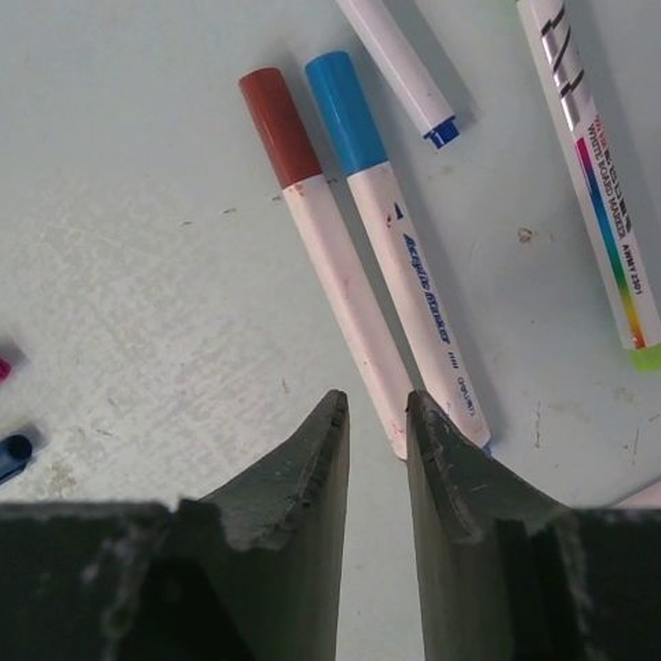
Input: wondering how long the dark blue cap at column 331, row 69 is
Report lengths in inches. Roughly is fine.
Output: Somewhere around 1 in.
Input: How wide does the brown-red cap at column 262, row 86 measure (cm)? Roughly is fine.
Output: Around 1 cm, I'd say.
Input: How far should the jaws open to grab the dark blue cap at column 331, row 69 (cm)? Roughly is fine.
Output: Around 1 cm across.
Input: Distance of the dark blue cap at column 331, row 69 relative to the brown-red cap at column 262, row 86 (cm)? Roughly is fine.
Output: I get 2 cm.
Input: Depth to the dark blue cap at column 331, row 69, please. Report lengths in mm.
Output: Roughly 149 mm.
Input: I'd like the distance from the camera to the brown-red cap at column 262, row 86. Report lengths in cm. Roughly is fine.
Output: Estimated at 15 cm.
